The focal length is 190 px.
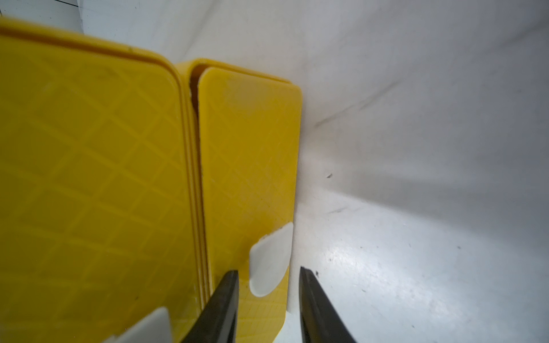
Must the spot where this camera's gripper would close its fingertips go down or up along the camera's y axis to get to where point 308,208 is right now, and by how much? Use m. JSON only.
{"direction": "up", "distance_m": 0.026}

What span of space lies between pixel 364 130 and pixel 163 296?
0.118 meters

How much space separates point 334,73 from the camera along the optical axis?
0.108 m

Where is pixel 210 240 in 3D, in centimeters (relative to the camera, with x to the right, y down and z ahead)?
(-2.6, 2.9, 8.6)

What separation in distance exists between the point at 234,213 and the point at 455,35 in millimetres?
116

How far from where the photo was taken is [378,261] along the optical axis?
0.113m

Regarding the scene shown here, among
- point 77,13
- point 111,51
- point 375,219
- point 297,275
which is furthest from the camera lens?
point 77,13

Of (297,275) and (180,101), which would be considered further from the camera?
(297,275)

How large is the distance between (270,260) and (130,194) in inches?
3.42

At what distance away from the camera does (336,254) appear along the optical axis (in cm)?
12.9

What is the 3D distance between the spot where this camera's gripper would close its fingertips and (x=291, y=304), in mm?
91

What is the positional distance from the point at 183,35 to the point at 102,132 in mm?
179

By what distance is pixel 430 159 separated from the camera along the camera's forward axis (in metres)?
0.089

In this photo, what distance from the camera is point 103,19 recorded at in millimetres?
305

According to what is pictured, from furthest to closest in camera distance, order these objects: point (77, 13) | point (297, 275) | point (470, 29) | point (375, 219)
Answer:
point (77, 13) > point (297, 275) > point (375, 219) > point (470, 29)

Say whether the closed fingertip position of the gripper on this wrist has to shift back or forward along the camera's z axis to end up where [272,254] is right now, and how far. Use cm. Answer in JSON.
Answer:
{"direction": "forward", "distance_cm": 2.5}

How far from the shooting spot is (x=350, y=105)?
0.346 ft

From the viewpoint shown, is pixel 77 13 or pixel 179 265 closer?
pixel 179 265

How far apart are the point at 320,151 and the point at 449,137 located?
0.060 meters

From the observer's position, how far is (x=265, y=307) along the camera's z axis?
0.447ft

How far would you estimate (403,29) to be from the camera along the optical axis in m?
0.086

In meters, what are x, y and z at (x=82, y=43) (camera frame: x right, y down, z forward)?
(-0.044, -0.028, 0.045)

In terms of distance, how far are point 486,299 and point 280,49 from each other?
161 mm

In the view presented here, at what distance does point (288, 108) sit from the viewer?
0.351ft

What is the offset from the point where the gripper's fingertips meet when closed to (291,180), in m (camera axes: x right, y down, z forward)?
(0.015, -0.045, 0.030)

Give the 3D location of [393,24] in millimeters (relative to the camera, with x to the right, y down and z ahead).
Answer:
(57, -63, 88)

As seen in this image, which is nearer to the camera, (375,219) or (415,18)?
(415,18)
